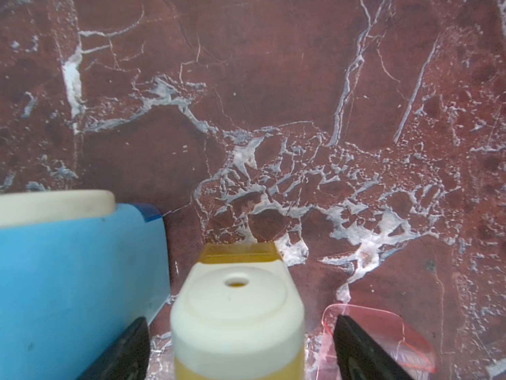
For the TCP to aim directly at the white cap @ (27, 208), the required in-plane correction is 6.7 centimeters to the left and 5.2 centimeters up.
